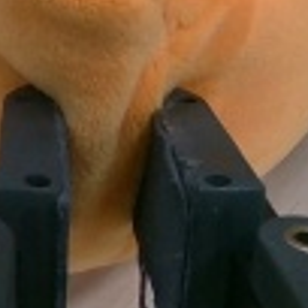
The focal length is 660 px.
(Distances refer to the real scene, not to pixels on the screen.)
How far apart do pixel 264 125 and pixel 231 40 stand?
0.076 ft

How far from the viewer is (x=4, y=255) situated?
6.7 centimetres

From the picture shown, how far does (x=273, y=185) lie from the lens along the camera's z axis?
184 millimetres

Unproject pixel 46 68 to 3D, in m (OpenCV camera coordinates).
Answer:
(-0.015, -0.012, 0.087)

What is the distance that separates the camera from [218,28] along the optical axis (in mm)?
96

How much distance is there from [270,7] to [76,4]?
34 millimetres

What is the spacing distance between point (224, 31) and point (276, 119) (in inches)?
1.03

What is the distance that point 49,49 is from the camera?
8.4cm

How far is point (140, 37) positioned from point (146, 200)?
0.98 inches

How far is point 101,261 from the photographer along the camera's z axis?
11.6 centimetres

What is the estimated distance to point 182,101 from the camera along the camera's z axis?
0.322 ft

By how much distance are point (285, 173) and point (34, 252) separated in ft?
0.398

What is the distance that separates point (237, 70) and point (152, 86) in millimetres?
16

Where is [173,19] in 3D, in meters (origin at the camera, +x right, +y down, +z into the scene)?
(0.002, -0.018, 0.089)

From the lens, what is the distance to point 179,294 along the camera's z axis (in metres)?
0.081

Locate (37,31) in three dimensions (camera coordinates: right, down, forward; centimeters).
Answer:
(-1.5, -1.6, 8.2)

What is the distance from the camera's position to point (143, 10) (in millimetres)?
82

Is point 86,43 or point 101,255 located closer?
point 86,43

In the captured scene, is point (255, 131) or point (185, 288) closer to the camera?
point (185, 288)

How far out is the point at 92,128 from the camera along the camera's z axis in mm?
92

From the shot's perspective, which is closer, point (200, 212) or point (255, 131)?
point (200, 212)
